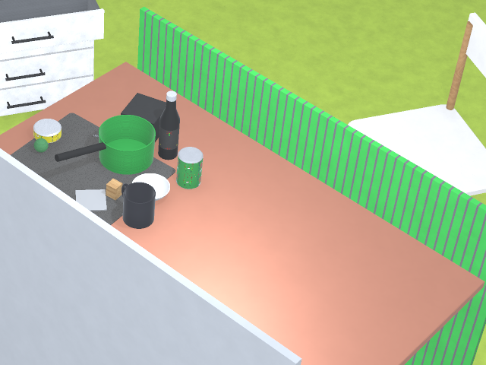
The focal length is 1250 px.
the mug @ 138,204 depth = 353 centimeters.
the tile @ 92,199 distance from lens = 366 centimeters.
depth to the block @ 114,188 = 364 centimeters.
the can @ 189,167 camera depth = 367 centimeters.
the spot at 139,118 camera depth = 381 centimeters.
